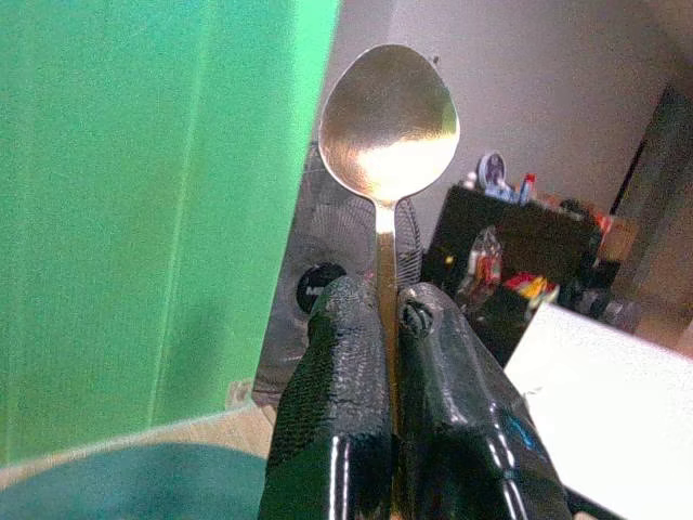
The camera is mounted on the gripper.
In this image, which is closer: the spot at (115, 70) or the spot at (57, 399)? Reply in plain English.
The spot at (115, 70).
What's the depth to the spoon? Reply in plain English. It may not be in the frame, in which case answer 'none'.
Close to 122 mm.
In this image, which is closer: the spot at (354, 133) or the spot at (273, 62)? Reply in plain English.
The spot at (354, 133) is closer.
